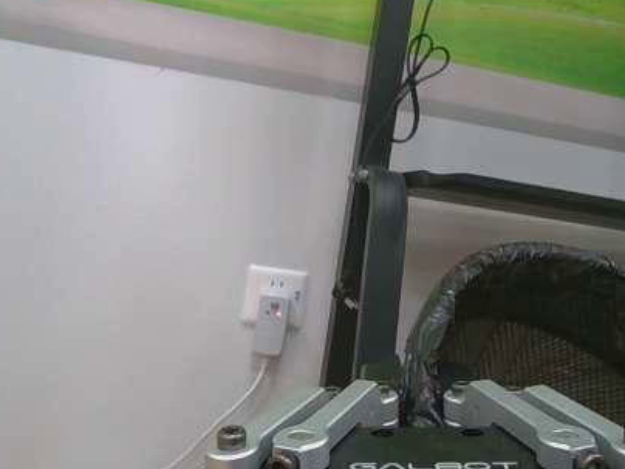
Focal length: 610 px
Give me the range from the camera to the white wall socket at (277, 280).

The camera is 35.2 inches from the white wall socket at (277, 280).

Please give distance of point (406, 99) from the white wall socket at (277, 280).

My estimate is 12.9 inches.

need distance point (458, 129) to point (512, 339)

roughly 26.9 inches

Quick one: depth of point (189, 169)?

It's 34.7 inches away.

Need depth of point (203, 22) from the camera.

About 34.2 inches from the camera.

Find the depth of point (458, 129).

36.0 inches or so.

